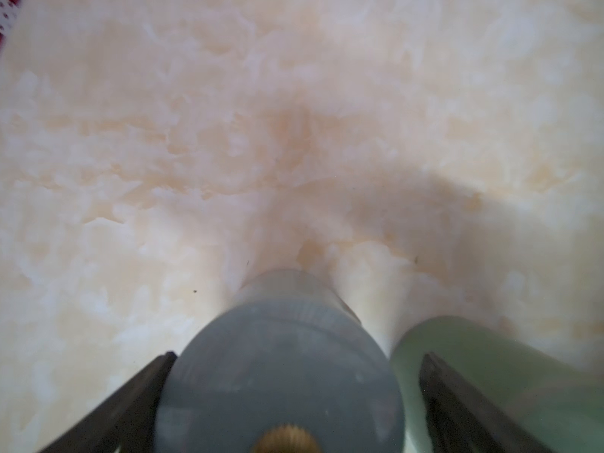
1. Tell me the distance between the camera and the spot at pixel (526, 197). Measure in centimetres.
17.1 cm
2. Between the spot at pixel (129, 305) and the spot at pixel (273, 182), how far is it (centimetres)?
11.9 cm
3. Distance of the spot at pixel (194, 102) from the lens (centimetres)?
16.7 cm
